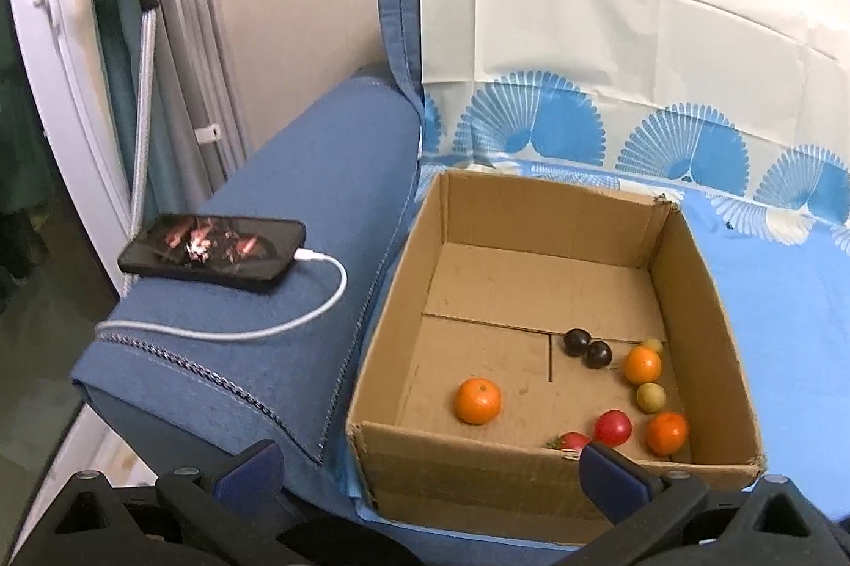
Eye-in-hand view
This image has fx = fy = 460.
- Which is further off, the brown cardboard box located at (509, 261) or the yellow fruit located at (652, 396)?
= brown cardboard box
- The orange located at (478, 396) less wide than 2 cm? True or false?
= False
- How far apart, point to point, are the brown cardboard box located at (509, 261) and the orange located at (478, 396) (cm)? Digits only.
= 21.9
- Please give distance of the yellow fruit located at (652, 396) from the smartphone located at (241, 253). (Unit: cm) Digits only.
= 36.1
